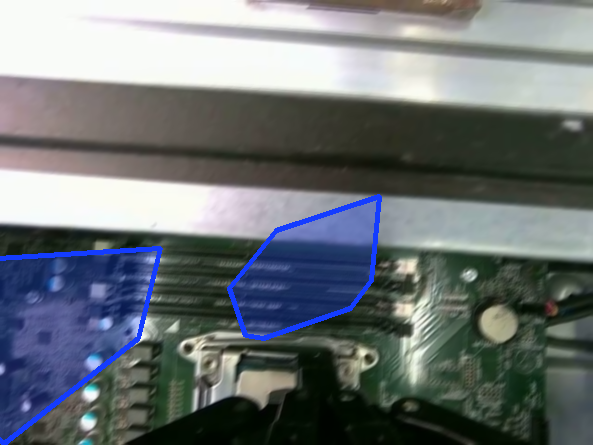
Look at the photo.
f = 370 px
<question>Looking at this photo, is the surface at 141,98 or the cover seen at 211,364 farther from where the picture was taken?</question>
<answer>The cover seen at 211,364.</answer>
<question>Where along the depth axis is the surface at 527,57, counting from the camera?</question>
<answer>23.0 cm.</answer>
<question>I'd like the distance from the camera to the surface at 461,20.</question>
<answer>23.0 cm.</answer>
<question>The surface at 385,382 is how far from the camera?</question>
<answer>19.1 cm.</answer>
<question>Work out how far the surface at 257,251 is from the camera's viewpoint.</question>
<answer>19.2 cm.</answer>
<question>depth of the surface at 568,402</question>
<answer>20.7 cm.</answer>
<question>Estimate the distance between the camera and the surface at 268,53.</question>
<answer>22.4 cm.</answer>
